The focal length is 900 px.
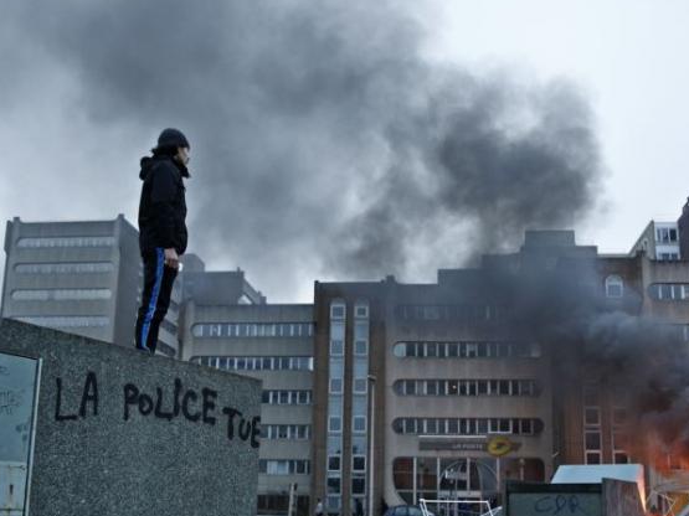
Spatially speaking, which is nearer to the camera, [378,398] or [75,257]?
[378,398]

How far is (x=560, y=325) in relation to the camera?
53.2m

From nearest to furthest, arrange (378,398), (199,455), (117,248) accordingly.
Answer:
(199,455), (378,398), (117,248)

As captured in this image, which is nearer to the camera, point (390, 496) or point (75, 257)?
point (390, 496)

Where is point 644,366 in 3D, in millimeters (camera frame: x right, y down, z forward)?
(16580, 5998, 49116)

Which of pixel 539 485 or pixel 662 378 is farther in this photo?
pixel 662 378

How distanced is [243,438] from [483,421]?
164 feet

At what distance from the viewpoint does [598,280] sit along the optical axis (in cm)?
5535

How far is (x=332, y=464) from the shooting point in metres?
57.7

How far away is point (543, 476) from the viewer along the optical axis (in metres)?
55.0

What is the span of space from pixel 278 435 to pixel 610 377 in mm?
22306

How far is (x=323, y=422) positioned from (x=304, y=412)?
2.37 metres

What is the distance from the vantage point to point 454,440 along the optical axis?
55839 millimetres

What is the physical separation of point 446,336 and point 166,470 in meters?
51.6

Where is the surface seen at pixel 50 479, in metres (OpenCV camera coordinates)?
(-1.94, 1.47, 5.98)

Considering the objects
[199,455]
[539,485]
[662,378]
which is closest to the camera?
[199,455]

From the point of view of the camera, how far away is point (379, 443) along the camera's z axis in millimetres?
57312

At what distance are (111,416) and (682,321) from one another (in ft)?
173

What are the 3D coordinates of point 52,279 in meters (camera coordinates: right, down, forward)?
(-24.80, 1.87, 77.37)

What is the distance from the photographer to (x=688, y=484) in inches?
1343

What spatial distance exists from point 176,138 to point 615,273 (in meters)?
51.6

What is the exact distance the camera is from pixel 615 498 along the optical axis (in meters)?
15.6

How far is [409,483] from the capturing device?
56698 mm
